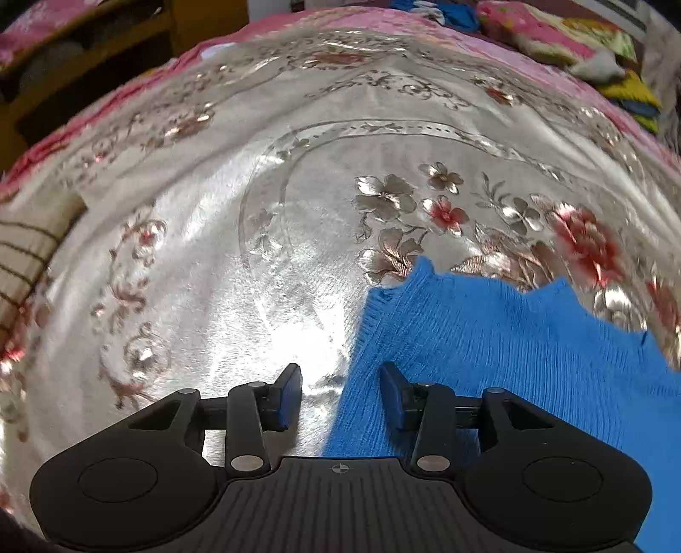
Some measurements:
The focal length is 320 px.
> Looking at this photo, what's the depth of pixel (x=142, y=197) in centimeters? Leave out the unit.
23.8
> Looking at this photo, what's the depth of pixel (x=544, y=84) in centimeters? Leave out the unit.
46.1
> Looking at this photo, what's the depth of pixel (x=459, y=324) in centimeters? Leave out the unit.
17.5
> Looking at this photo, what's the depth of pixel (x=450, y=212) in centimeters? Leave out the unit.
24.2
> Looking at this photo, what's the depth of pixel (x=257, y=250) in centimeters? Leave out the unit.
20.3
